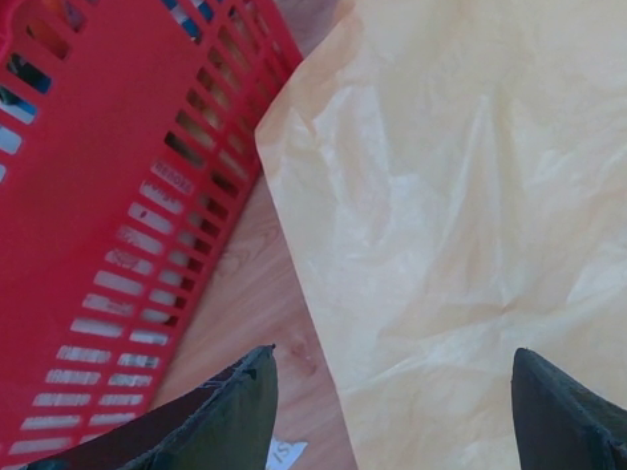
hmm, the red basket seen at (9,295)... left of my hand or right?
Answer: Left.
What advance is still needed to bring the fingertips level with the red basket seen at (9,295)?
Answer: 9.5 centimeters.
